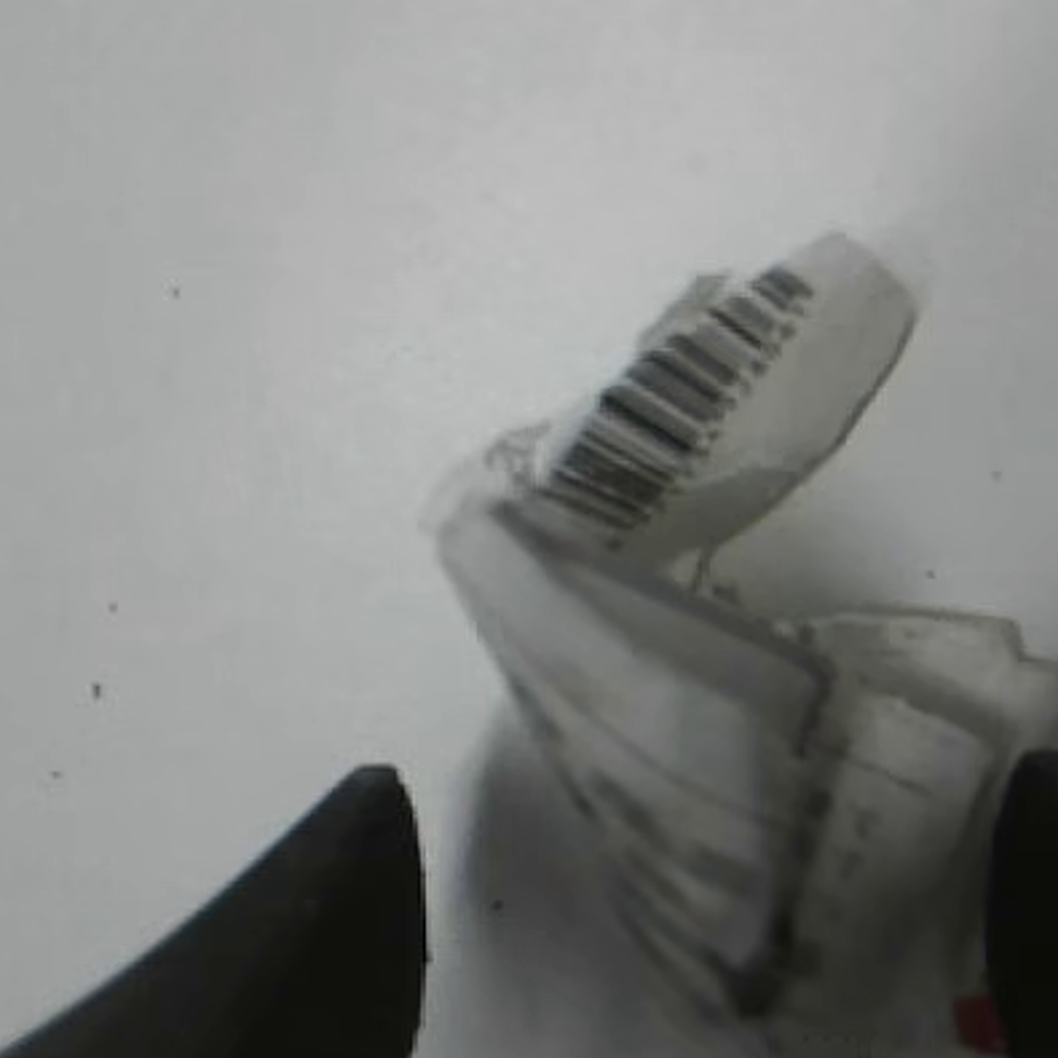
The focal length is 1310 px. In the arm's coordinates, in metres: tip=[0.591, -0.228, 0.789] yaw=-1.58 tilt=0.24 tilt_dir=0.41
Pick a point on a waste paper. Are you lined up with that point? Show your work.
Waste paper: at (756, 778)
Going straight down, the gripper lands at: (710, 869)
Offset right in the picture ≈ 0.006 m
Offset up in the picture ≈ 0.017 m
Picture right, in the arm's axes = (cos(yaw), sin(yaw)) = (cos(-1.58), sin(-1.58)) = (-0.009, -1.000)
Picture up, in the arm's axes = (-sin(yaw), cos(yaw)) = (1.000, -0.009)
Move = offset right × picture right + offset up × picture up = 0.006 × (-0.009, -1.000) + 0.017 × (1.000, -0.009) = (0.017, -0.006) m
Goal = tip + move = (0.591, -0.228) + (0.017, -0.006) = (0.608, -0.234) m
Length of the move = √(0.017² + (-0.006)²) = 0.018 m
Lined up (within 0.02 m)? 0.018 < 0.02, so yes
